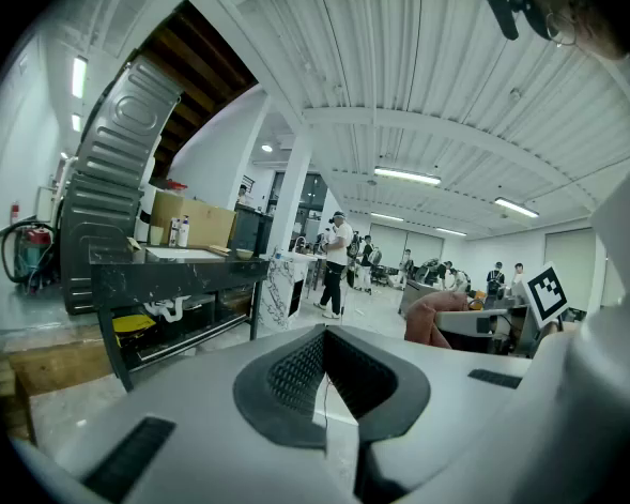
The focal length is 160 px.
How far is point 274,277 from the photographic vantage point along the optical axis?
1765 mm

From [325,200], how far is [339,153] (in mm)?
2017

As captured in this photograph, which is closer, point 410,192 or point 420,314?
point 420,314

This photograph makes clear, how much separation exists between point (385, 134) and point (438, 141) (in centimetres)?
82.5

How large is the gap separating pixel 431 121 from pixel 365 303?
3.499m

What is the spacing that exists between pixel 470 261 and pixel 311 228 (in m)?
5.268

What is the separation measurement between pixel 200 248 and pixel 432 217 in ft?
18.809

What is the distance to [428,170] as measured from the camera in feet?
8.384

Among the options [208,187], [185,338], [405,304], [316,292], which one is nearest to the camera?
[185,338]

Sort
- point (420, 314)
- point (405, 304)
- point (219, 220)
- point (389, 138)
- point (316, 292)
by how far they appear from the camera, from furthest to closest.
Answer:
point (316, 292) → point (405, 304) → point (389, 138) → point (219, 220) → point (420, 314)

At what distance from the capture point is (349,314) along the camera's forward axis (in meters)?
2.741

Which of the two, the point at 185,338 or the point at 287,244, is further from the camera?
the point at 287,244

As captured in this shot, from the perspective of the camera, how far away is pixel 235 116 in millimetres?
1601

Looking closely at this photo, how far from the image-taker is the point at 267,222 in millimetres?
2605

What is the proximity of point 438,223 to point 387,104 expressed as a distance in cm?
422.4

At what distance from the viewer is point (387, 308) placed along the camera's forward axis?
329.4 centimetres

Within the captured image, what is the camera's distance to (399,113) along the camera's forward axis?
1517mm

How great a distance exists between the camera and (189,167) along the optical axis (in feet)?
6.011

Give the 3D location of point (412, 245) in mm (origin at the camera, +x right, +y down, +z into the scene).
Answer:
(3043, -196, 4582)

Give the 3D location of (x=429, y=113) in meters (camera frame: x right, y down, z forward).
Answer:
(1.413, -1.738, 1.369)

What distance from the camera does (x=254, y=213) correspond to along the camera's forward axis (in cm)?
208.1

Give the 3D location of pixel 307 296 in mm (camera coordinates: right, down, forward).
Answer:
(-152, 892, 3149)

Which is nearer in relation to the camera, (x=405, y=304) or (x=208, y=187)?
(x=208, y=187)
